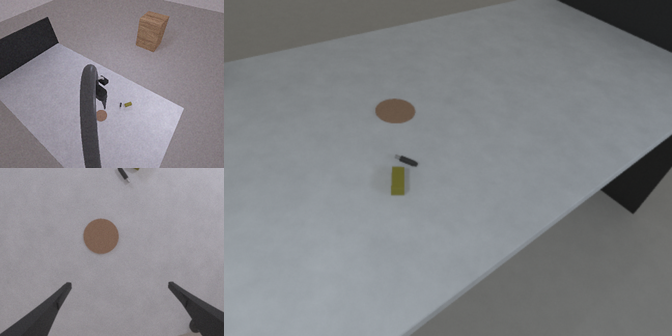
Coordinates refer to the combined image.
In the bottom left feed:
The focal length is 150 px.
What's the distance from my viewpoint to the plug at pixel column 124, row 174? Approx. 37.0 cm.
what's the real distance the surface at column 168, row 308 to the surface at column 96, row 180 Approx. 46.4 cm.
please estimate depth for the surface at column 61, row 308 Approx. 46.5 cm.
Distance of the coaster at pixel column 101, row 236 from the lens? Approx. 41.3 cm.
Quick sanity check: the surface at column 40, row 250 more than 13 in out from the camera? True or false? True.
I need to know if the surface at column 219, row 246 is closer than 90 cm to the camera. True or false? True.
